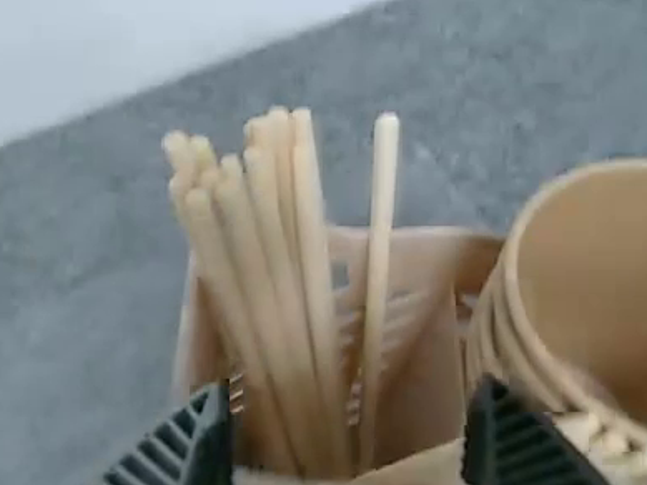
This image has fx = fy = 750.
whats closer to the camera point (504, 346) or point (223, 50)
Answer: Point (504, 346)
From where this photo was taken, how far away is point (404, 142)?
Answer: ~453 millimeters
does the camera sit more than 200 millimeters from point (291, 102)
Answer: Yes
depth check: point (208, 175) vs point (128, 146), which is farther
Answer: Point (128, 146)
